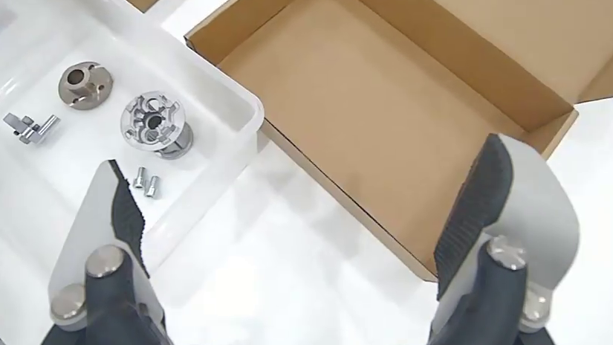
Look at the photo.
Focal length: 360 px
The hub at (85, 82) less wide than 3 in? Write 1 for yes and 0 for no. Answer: 1
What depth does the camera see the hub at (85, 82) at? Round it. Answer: 15 in.
